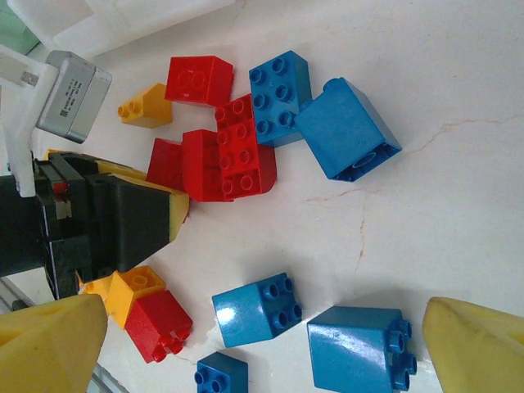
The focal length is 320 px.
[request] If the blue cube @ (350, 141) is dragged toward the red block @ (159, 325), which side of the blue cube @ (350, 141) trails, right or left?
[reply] Right
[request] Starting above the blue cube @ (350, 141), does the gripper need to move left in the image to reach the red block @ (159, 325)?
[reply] Yes
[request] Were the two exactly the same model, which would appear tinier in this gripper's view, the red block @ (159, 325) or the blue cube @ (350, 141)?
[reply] The red block
